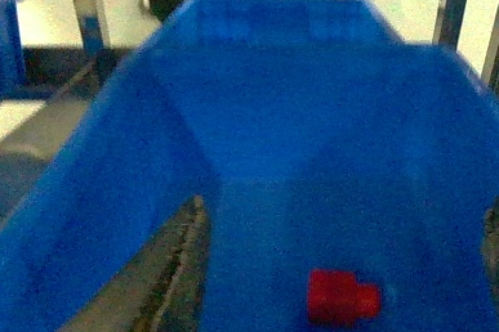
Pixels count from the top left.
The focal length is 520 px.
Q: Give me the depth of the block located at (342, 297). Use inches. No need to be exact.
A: It's about 16 inches away.
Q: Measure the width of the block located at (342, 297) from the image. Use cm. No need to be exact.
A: Probably around 4 centimetres.
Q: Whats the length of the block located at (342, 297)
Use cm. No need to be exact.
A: Maybe 6 centimetres.
